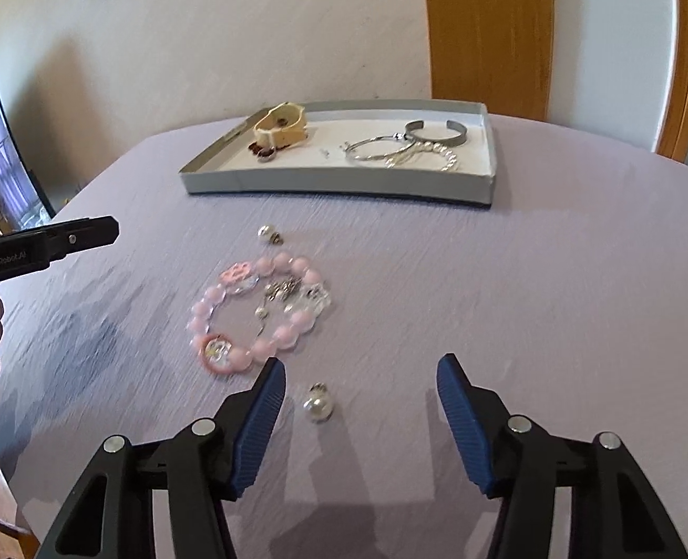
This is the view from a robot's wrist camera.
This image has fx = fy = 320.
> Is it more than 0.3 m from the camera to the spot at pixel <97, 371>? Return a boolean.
false
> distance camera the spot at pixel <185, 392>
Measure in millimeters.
156 mm
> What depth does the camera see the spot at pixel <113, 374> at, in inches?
6.7 in
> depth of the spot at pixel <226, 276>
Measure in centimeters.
19.7 cm
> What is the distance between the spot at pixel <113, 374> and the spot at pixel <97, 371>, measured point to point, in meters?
0.020 m
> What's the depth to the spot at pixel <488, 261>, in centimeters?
18.6 cm
